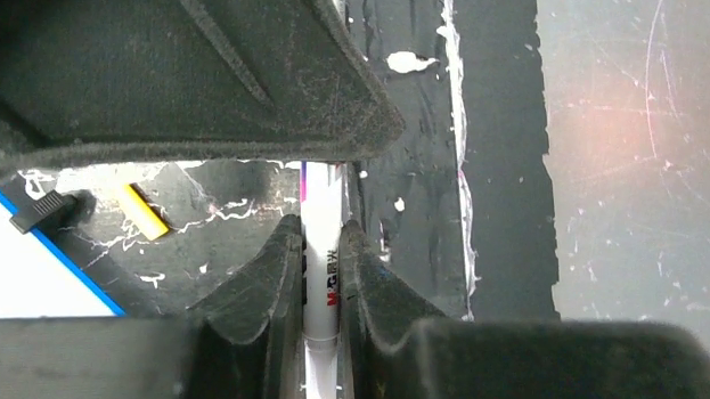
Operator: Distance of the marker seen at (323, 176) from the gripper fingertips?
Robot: 3.5 cm, roughly.
